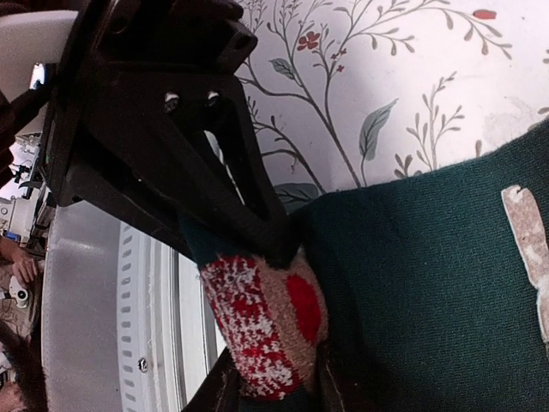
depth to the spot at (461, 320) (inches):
2.8
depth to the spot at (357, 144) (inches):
4.5
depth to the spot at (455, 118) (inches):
3.5
